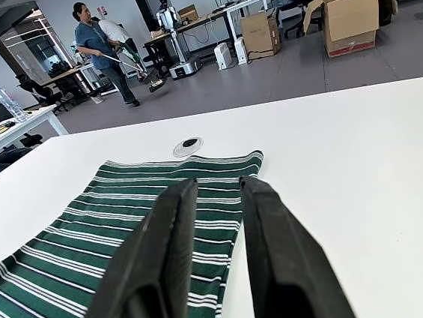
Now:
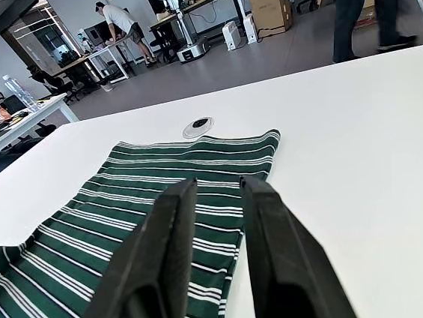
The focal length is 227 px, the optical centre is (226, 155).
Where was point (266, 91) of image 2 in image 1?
[253, 116]
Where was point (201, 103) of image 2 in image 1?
[191, 124]
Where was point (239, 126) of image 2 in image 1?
[227, 148]
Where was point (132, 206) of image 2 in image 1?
[122, 224]
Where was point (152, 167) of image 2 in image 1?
[141, 185]
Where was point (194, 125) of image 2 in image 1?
[184, 144]
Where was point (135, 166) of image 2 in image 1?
[123, 184]
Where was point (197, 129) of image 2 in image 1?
[186, 148]
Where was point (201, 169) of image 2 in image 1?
hidden
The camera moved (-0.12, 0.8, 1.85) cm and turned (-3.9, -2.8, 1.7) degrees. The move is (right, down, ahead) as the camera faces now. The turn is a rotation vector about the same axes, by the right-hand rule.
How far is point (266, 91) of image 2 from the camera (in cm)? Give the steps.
Match in image 1: (253, 116)
Lens distortion: small
Corrected for the turn = (253, 116) rotated by (3.9, 2.8, -1.7) degrees = (263, 99)
Disparity in y = 99 - 91 = 8 px, too small to triangulate
Estimated depth: about 41.5 cm
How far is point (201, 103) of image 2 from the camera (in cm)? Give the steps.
Match in image 1: (191, 124)
Lens distortion: small
Corrected for the turn = (191, 124) rotated by (3.9, 2.8, -1.7) degrees = (201, 109)
Disparity in y = 109 - 103 = 6 px, too small to triangulate
Estimated depth: about 48.1 cm
